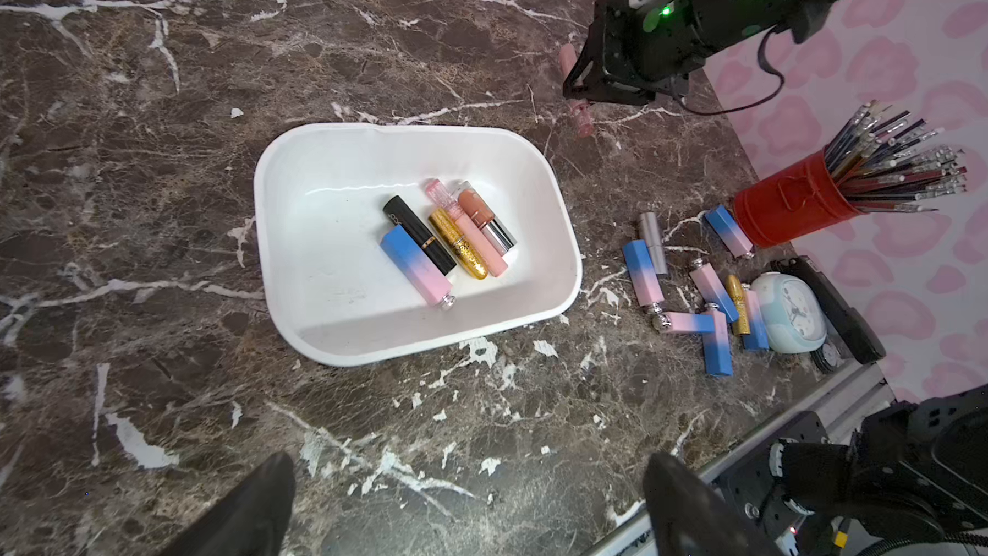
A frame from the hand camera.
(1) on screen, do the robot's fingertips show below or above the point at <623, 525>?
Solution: above
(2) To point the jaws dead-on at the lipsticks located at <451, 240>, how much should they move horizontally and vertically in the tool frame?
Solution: left: 0.02 m, down: 0.05 m
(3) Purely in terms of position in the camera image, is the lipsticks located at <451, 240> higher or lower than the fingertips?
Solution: higher
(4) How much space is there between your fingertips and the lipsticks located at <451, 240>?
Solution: 0.25 m
